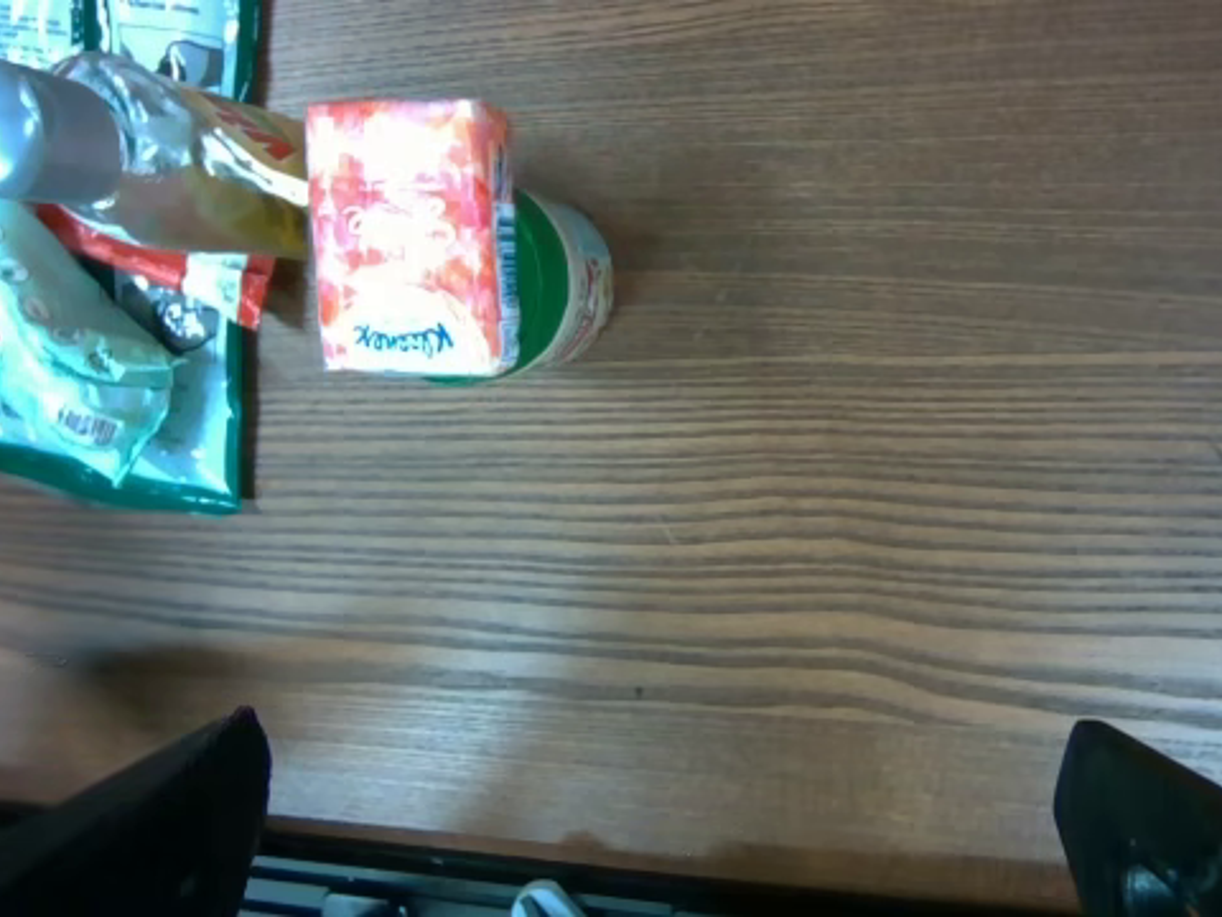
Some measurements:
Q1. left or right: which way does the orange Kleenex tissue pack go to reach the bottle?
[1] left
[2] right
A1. 1

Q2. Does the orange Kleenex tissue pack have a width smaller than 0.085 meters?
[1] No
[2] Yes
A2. 2

